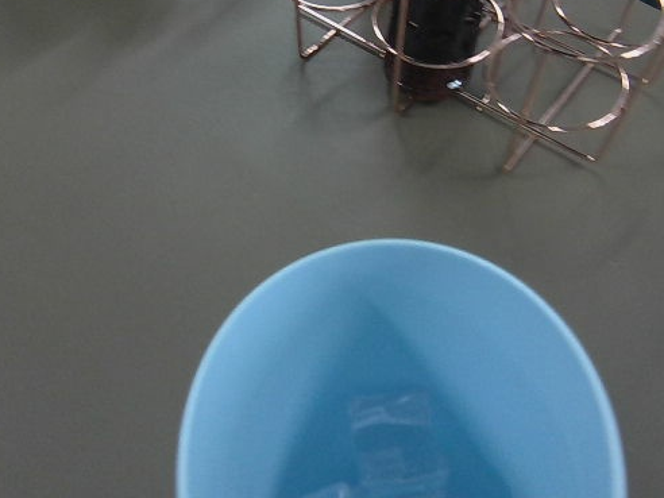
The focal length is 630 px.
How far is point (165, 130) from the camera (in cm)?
43.9
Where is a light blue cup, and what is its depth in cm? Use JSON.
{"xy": [375, 316], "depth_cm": 16.3}
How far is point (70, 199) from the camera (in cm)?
40.9
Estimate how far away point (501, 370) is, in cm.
15.5
